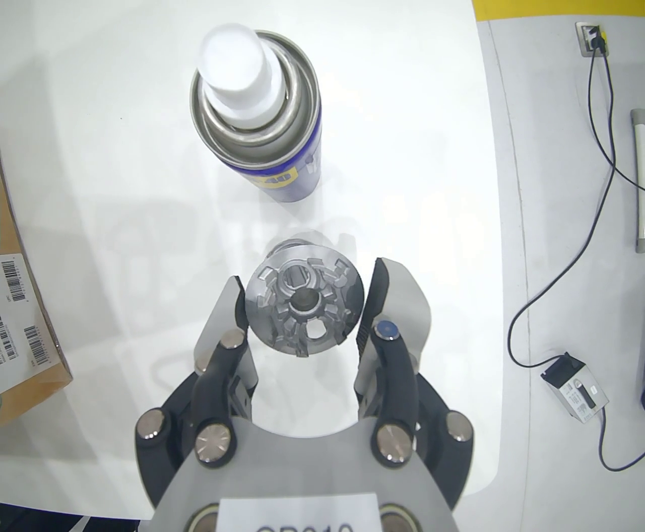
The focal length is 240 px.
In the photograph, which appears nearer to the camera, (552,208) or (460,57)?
(460,57)

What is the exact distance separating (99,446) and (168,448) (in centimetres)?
27.4

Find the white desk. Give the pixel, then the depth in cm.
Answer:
(403, 151), 16.6 cm

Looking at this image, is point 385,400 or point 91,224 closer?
point 385,400

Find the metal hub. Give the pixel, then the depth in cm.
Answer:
[302, 313], 10.0 cm

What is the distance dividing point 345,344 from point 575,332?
1102mm

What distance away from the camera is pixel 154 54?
15.8 cm

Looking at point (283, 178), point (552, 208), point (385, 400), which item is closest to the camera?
point (385, 400)

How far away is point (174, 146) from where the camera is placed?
171 millimetres

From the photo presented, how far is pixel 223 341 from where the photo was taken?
0.280 ft

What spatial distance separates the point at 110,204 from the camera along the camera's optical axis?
180 mm

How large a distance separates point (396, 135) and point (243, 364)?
16.8 centimetres

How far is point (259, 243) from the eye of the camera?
0.183 meters

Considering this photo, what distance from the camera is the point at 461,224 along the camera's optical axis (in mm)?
173

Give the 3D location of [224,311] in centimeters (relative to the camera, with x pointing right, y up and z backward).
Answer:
(-3.6, -1.9, -9.8)

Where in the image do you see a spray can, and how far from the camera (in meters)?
(257,108), 0.066 meters

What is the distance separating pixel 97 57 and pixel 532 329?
3.870 ft

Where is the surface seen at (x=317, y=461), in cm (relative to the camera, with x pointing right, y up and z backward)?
(0.1, -4.6, -5.6)

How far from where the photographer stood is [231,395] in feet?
0.231

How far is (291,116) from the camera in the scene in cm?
7.3
